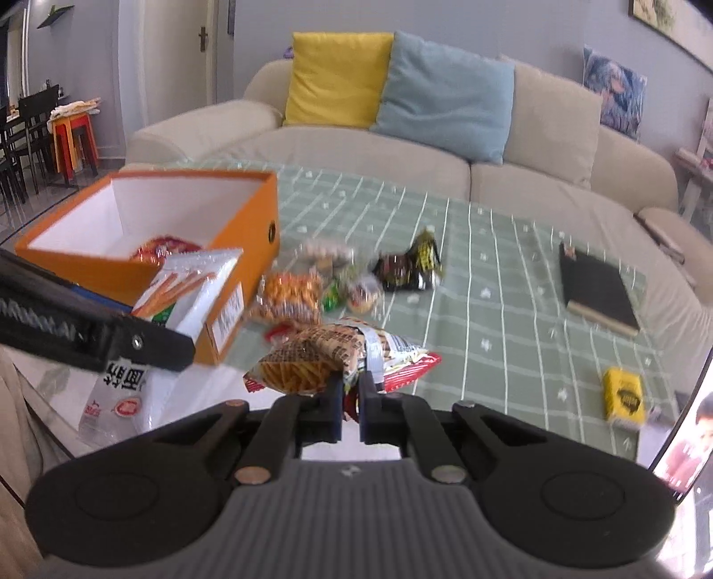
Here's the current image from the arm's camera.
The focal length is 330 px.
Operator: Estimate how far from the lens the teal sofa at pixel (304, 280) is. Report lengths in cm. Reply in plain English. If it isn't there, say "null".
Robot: null
Operator: Give a pixel on a sofa, and its distance along the optical axis in cm. If it isn't there, say "null".
Robot: (401, 152), 86.4 cm
